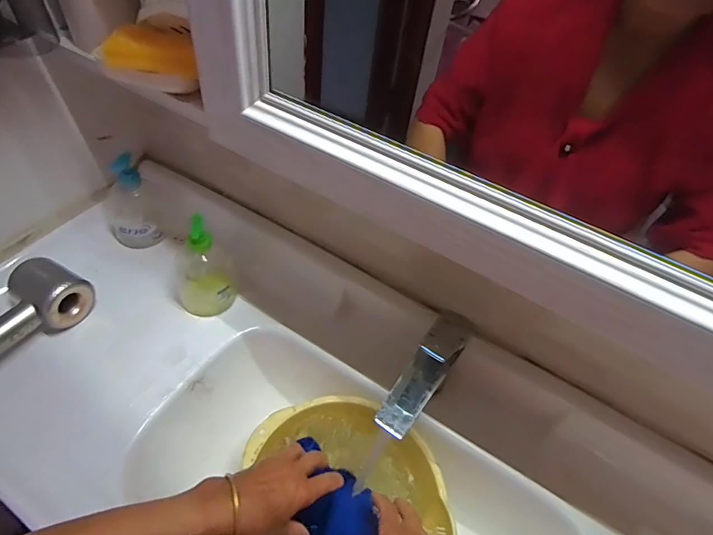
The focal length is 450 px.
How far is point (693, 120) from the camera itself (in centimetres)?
58.6

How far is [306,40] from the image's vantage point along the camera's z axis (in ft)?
3.39

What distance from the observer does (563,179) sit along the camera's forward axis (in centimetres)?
66.6

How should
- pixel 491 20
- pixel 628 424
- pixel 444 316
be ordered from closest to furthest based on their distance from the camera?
pixel 444 316 → pixel 628 424 → pixel 491 20

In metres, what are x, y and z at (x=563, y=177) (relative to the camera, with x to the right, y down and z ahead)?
(0.299, -0.130, 0.665)

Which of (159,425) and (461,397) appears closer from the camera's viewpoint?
(159,425)

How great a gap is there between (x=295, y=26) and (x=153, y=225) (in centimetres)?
57.6

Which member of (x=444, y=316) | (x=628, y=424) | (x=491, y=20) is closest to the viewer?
(x=444, y=316)

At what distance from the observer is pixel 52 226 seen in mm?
705

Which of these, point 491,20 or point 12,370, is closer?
point 12,370

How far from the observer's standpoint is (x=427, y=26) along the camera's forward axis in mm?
1739

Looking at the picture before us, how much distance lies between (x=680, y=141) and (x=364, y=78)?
4.882 feet

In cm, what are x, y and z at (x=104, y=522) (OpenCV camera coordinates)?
(-22.0, 22.2, 37.5)

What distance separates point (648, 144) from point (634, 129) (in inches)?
1.07

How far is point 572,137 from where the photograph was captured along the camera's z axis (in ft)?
2.11

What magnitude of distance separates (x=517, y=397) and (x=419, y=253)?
254 mm

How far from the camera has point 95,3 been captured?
0.48m

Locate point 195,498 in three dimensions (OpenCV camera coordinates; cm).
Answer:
(-15.0, 21.4, 40.5)

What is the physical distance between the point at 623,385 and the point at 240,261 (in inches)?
21.80

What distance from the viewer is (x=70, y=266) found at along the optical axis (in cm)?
68.2

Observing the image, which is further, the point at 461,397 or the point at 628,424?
the point at 461,397

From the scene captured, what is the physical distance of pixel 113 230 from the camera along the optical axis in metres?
0.74

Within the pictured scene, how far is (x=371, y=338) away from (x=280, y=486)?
297 mm
